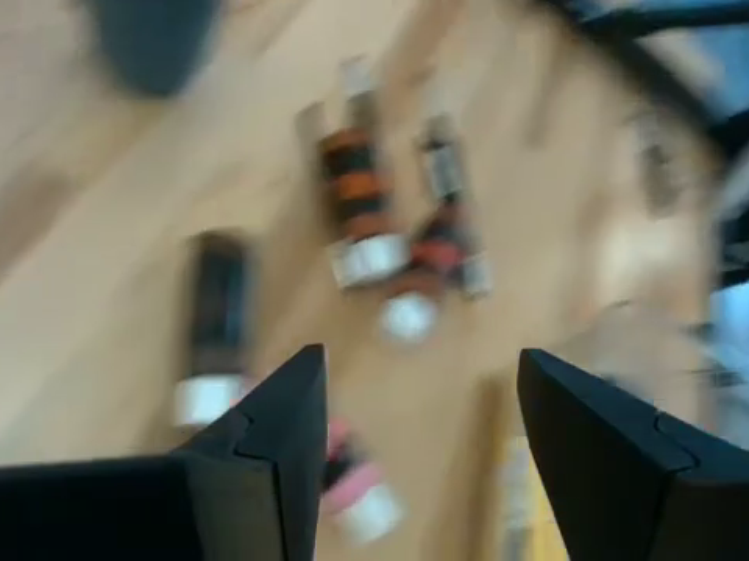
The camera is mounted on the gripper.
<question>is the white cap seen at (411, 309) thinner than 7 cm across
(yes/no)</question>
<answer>Yes</answer>
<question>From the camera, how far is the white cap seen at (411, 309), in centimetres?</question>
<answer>Close to 31 cm.</answer>
